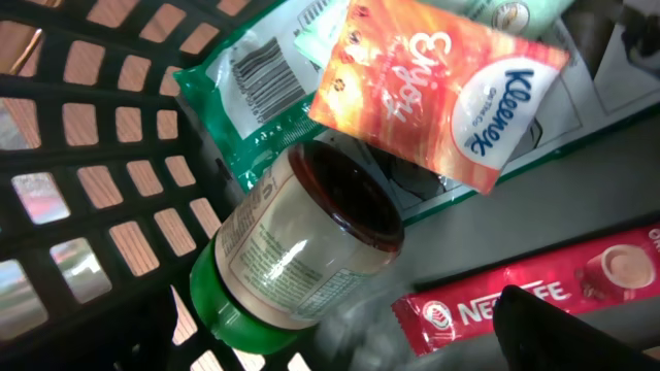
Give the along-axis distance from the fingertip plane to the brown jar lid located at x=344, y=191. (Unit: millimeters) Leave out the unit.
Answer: 51
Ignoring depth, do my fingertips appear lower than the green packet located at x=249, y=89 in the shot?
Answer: yes
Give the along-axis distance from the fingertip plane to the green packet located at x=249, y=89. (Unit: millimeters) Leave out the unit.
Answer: 115
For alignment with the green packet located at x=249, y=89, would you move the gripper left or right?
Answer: left
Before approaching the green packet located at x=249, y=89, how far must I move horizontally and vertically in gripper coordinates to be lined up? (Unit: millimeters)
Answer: left: 45, then up: 40
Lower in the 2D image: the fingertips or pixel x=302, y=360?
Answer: pixel x=302, y=360
